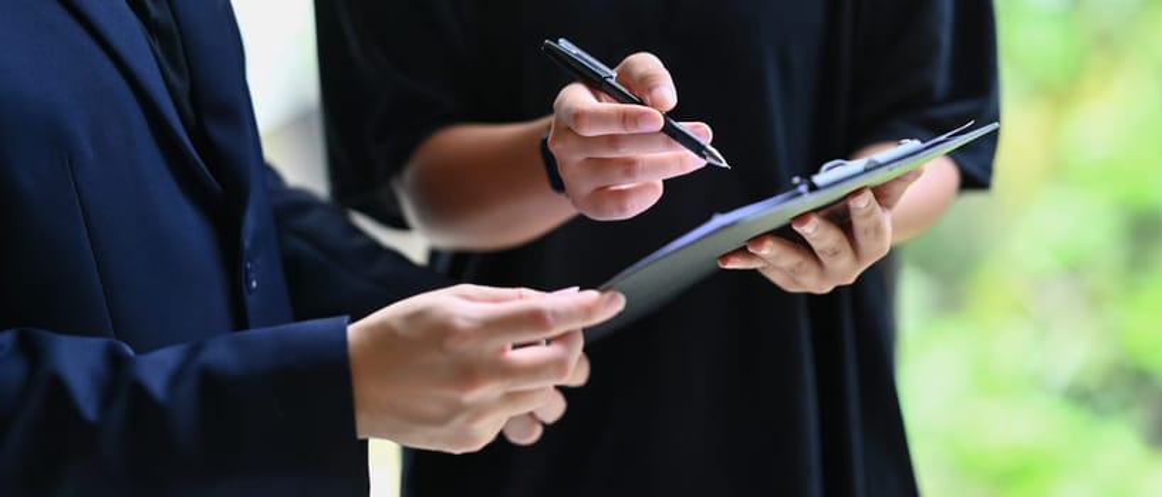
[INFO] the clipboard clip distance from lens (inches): 42.3
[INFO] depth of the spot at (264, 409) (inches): 41.3
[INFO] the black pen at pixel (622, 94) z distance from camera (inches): 45.7
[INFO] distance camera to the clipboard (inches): 41.7
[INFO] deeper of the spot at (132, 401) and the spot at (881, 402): spot at (881, 402)
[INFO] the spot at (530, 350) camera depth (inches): 41.7
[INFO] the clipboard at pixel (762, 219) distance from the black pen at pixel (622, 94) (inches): 5.9
